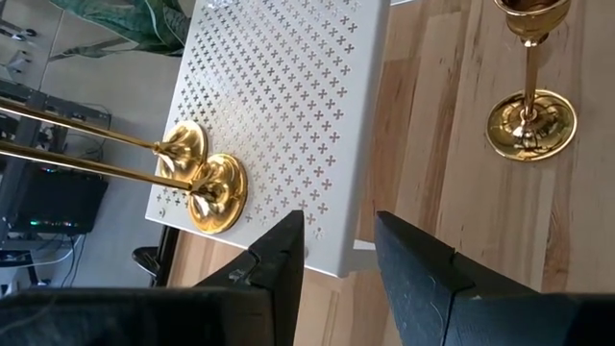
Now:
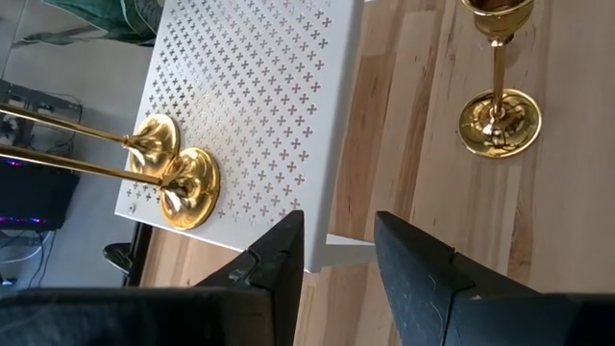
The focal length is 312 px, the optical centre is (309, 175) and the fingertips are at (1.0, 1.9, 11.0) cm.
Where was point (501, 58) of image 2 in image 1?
[534, 58]
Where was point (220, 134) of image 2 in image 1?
[247, 139]
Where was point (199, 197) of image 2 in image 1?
[227, 202]
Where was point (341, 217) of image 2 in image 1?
[366, 222]
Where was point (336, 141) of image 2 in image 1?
[364, 146]
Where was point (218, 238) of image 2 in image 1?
[245, 242]
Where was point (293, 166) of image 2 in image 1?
[320, 171]
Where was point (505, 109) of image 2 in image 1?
[537, 110]
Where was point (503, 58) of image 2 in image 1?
[536, 57]
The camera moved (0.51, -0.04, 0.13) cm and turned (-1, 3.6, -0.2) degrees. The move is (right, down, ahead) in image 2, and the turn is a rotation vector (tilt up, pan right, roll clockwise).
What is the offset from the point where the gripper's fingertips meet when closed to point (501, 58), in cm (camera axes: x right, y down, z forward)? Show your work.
Match in image 1: (534, 58)
Lens distortion: small
Without the rotation = (534, 58) rotated by (1, -3.6, 0.2) degrees = (507, 58)
Parallax in x = 507 - 501 = 6 px, too small to triangulate
Estimated depth ≈ 18.6 cm
Right of the camera ≈ 11.6 cm
Down from the camera ≈ -7.1 cm
From the fingertips = (right, down, depth) - fingertips = (11.6, -7.1, 18.6) - (1.0, 1.9, 11.0) = (10.6, -9.0, 7.6) cm
Would the fingertips close on that exact spot? no
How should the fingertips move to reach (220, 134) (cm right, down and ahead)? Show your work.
Match in image 1: (247, 139)
Lens distortion: small
Without the rotation = (247, 139) rotated by (1, -3.6, 0.2) degrees = (226, 133)
Parallax in x = 226 - 220 = 6 px, too small to triangulate
Estimated depth ≈ 25.6 cm
Right of the camera = (x - centre x) * depth / focal length = (220 - 309) * 25.6 / 312 = -7.3 cm
Down from the camera = (y - centre y) * depth / focal length = (134 - 175) * 25.6 / 312 = -3.4 cm
From the fingertips = (right, down, depth) - fingertips = (-7.3, -3.4, 25.6) - (1.0, 1.9, 11.0) = (-8.3, -5.3, 14.6) cm
Would the fingertips close on that exact spot? no
